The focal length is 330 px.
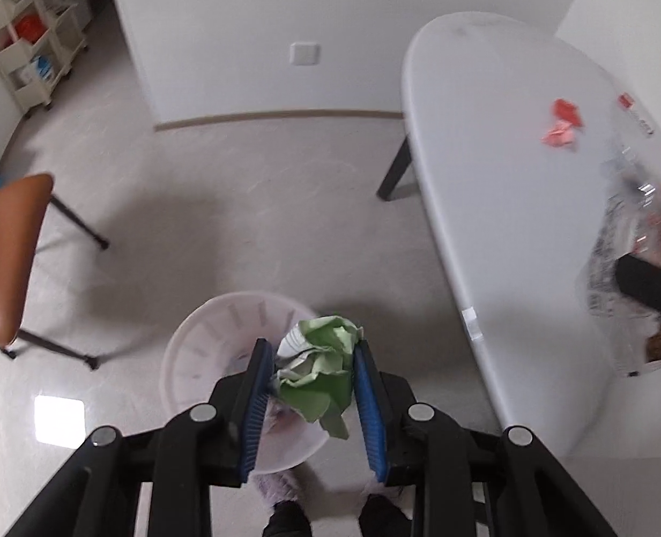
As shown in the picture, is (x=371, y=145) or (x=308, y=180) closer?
(x=308, y=180)

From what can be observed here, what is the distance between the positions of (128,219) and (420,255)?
1.063m

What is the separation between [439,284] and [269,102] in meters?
0.979

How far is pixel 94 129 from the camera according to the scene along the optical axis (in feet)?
3.898

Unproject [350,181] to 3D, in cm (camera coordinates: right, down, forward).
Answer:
(7.8, -32.5, 121.1)

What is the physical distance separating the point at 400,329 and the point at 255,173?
75.8 centimetres

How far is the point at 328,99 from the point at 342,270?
74.2cm

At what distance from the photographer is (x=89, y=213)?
1.026 meters

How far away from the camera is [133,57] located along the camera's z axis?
0.847 m

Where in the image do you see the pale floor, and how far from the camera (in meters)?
[208,203], 1.102 meters

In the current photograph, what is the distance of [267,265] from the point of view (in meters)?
1.042

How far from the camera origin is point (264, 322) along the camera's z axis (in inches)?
21.35

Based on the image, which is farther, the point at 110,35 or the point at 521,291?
the point at 110,35

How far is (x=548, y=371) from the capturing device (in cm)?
23.1

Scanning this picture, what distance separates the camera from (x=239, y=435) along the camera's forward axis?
0.236 feet

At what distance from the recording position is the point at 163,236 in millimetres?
1033

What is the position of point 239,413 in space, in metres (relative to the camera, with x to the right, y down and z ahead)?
(-0.024, 0.038, 0.078)

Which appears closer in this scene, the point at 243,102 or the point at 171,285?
the point at 171,285
